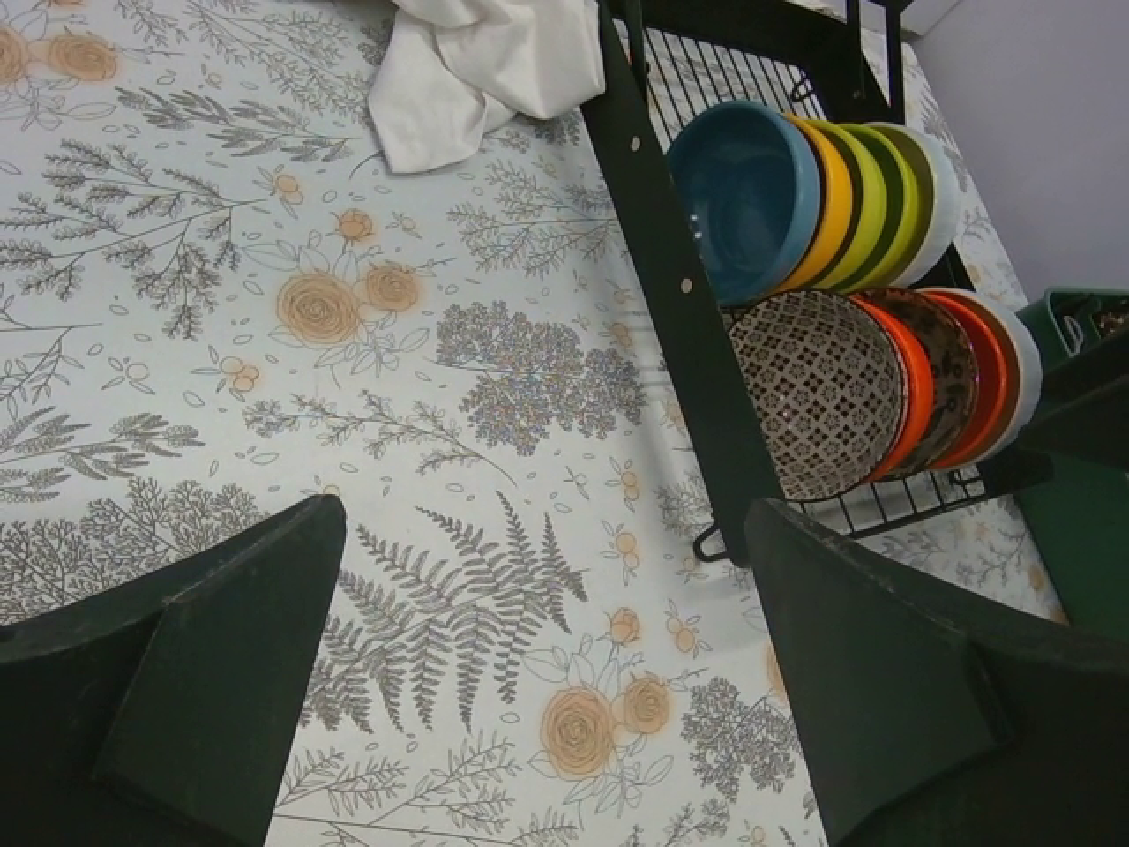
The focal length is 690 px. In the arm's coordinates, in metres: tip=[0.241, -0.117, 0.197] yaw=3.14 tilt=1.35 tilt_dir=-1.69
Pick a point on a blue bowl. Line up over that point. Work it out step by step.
Blue bowl: at (743, 166)
Going straight down, the gripper lands at: (343, 630)
Error right in the image ≈ 0.185 m
Error up in the image ≈ 0.279 m
Image right, in the arm's axes = (cos(yaw), sin(yaw)) = (cos(3.14), sin(3.14)) = (-1.000, 0.002)
Image up, in the arm's axes = (-sin(yaw), cos(yaw)) = (-0.002, -1.000)
Move = error right × image right + error up × image up = 0.185 × (-1.000, 0.002) + 0.279 × (-0.002, -1.000) = (-0.186, -0.279) m
Goal = tip + move = (0.241, -0.117) + (-0.186, -0.279) = (0.055, -0.396) m
Distance to move = √((-0.186)² + (-0.279)²) = 0.335 m
Already lined up (within 0.02 m)? 0.335 ≥ 0.02, so no
